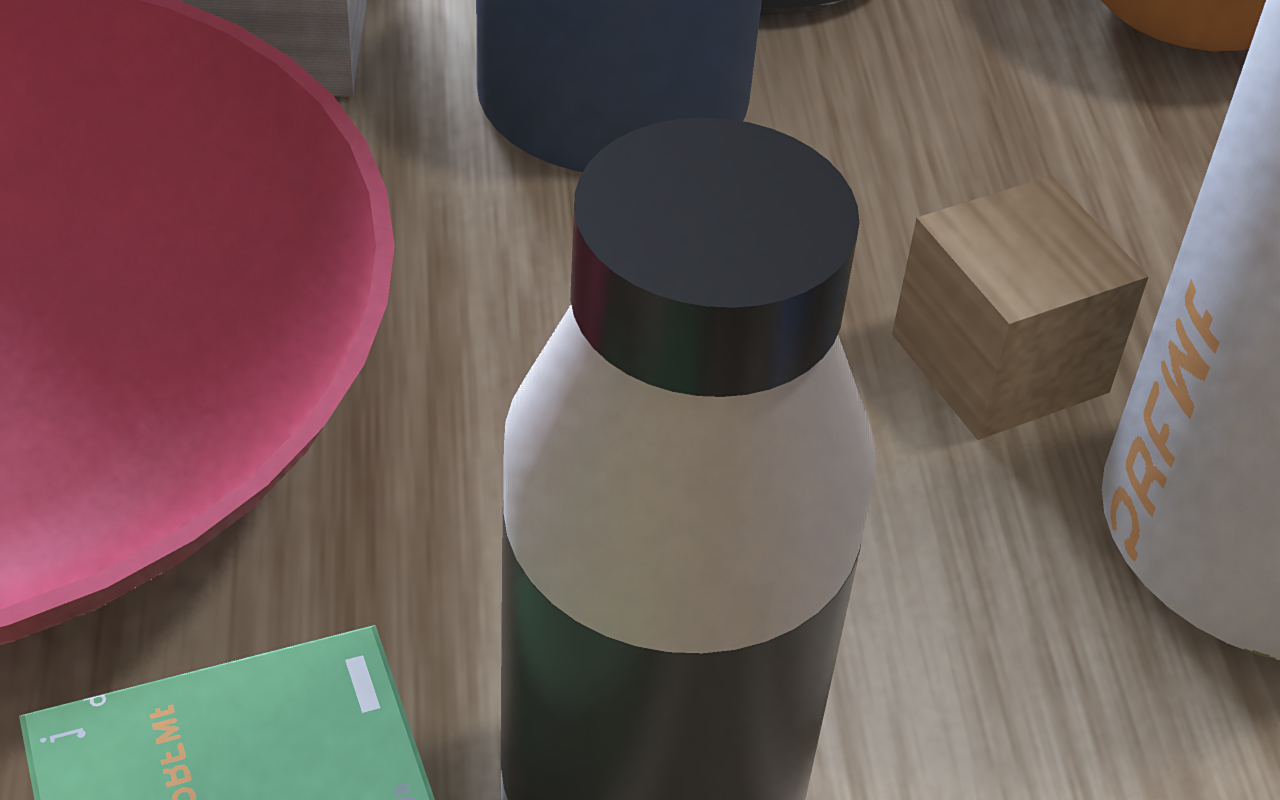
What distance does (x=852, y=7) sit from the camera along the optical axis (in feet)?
1.431

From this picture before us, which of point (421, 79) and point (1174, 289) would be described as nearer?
point (1174, 289)

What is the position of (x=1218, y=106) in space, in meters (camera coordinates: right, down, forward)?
(0.124, -0.063, 0.419)

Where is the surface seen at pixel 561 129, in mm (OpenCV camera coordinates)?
(-15, -53, 385)

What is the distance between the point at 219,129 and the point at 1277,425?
194 mm

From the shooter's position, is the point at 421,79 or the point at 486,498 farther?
the point at 421,79

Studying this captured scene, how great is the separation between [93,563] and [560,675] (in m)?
0.103

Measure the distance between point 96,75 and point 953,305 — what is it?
16.5cm

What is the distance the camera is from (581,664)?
23.3cm

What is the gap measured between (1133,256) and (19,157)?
215mm

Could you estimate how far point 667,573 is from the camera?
216mm

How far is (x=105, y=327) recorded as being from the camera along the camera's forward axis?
35.0cm

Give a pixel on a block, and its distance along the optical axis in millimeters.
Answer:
(1016, 305), 330 millimeters

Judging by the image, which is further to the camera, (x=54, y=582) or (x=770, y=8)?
(x=770, y=8)

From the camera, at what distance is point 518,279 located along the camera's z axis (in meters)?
0.370

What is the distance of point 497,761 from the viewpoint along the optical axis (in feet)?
0.974

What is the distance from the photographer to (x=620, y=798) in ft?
0.817

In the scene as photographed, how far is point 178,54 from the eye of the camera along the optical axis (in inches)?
14.28
